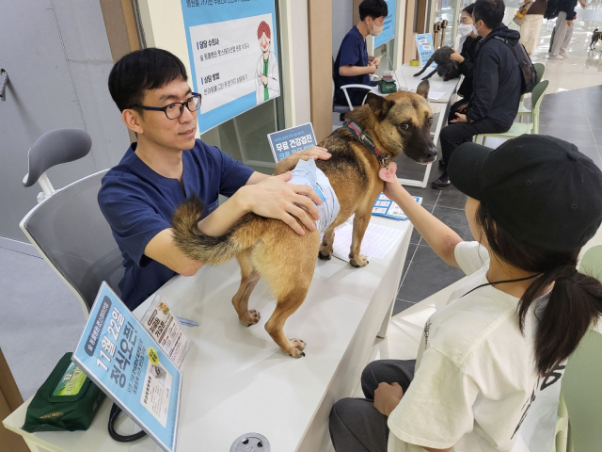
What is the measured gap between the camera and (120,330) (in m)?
0.80

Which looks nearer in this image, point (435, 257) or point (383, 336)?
point (383, 336)

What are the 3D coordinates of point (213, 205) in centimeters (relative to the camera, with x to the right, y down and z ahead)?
(-36, -8, 160)

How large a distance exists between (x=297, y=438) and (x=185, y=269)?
0.54 metres

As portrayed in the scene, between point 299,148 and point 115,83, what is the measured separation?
1.23 m

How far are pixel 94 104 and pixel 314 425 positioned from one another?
6.64 ft

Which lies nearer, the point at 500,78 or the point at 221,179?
the point at 221,179

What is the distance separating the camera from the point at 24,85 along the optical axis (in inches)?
92.5

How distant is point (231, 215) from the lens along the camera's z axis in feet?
3.49

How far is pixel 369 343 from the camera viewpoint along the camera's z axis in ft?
5.26

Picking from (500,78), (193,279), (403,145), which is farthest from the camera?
(500,78)

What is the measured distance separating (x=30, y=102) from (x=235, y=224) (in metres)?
2.15

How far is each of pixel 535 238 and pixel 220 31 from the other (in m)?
1.94

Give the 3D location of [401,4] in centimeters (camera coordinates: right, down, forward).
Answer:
(145, -321, 558)

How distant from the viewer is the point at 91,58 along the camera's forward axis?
2.00 m

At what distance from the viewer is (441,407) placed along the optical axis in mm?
803

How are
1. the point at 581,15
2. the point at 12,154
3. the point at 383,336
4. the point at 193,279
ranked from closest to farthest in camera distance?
1. the point at 193,279
2. the point at 383,336
3. the point at 12,154
4. the point at 581,15

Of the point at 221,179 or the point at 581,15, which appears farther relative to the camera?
the point at 581,15

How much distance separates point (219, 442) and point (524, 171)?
2.81 ft

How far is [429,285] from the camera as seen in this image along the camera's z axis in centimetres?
269

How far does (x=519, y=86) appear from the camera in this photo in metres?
3.59

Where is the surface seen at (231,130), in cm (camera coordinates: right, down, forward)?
(-51, -71, 285)

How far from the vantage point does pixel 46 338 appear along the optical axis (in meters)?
2.32
